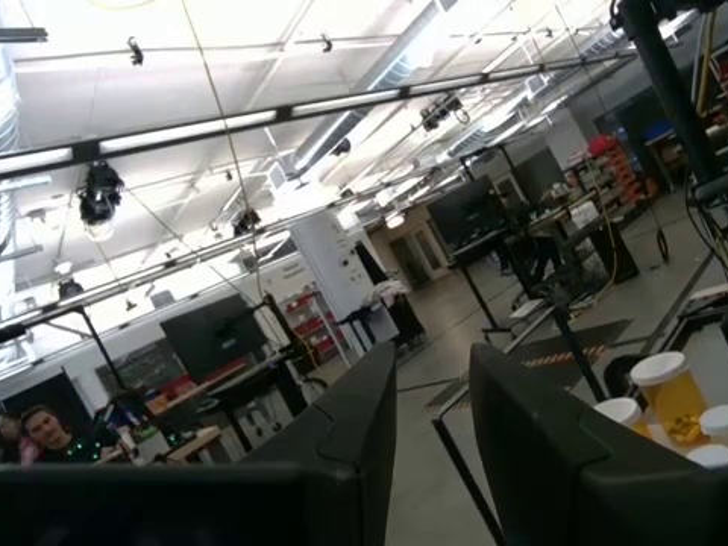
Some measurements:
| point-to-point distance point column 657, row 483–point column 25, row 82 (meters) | 3.4 |
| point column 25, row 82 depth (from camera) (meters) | 2.7 |
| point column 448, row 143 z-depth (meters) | 4.9 |
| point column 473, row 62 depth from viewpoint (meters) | 4.5 |
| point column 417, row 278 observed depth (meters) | 5.6 |
